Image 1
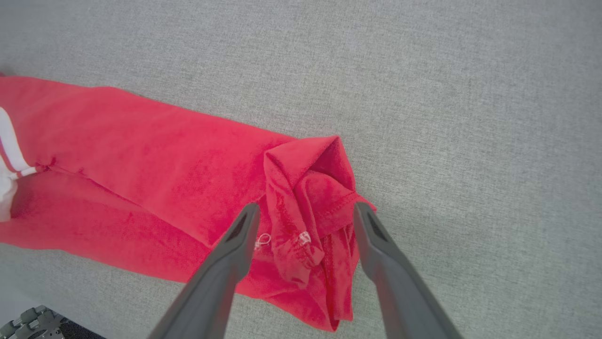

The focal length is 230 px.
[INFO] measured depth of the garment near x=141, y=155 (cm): 19.2
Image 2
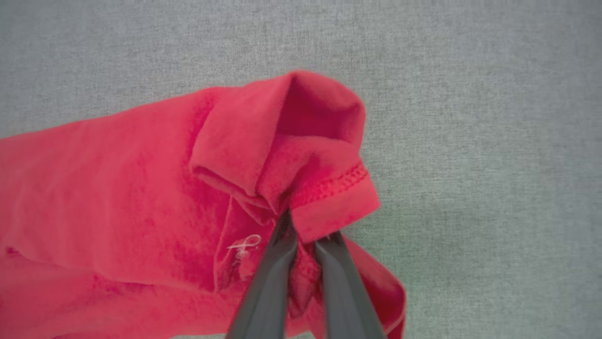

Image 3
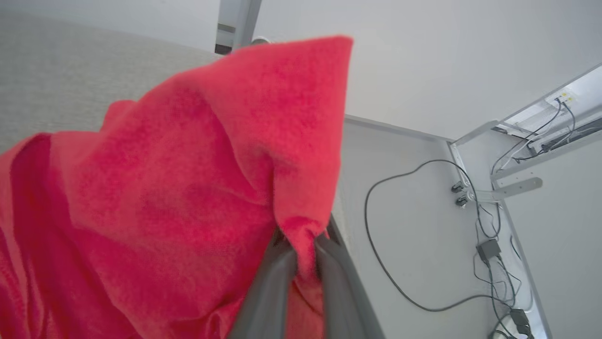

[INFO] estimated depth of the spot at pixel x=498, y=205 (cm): 103.3
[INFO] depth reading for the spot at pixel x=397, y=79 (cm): 73.0
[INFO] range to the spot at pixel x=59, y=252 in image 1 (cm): 19.8
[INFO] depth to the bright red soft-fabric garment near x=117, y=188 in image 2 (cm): 11.5
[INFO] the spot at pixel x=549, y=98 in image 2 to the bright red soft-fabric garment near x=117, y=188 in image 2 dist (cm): 23.9
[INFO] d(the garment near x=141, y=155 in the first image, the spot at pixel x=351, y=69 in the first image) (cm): 19.0
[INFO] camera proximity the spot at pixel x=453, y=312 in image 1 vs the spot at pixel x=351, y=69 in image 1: spot at pixel x=453, y=312 in image 1
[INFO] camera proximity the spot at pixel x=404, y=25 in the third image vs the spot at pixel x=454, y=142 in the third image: spot at pixel x=404, y=25 in the third image
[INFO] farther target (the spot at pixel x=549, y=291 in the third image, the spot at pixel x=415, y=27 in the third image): spot at pixel x=549, y=291 in the third image
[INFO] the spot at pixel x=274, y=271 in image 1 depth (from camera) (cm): 15.6
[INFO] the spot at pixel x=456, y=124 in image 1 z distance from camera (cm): 17.5
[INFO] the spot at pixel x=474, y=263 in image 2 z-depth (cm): 11.8
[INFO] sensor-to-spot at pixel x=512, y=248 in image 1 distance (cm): 15.4
